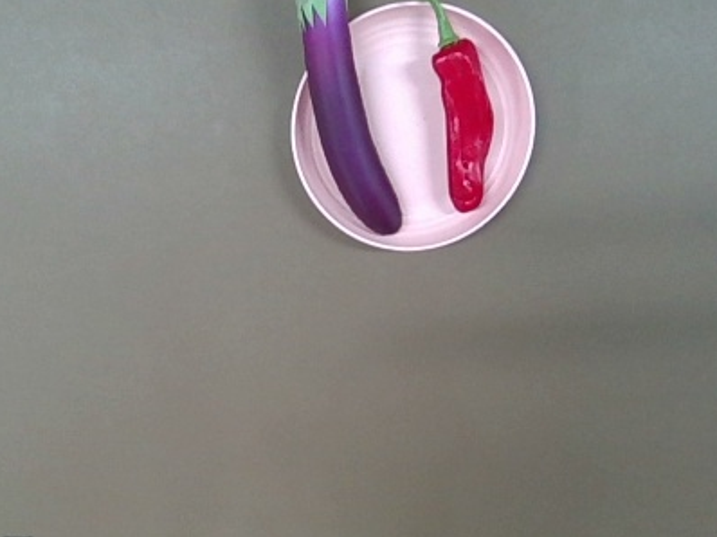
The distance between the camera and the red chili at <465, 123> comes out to 0.576m.
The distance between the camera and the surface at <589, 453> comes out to 0.675m.
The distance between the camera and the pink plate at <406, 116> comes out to 0.604m.
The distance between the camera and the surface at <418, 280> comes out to 0.637m.
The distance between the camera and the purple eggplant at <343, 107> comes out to 0.548m.
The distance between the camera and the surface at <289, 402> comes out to 0.653m.
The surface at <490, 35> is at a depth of 0.577m.
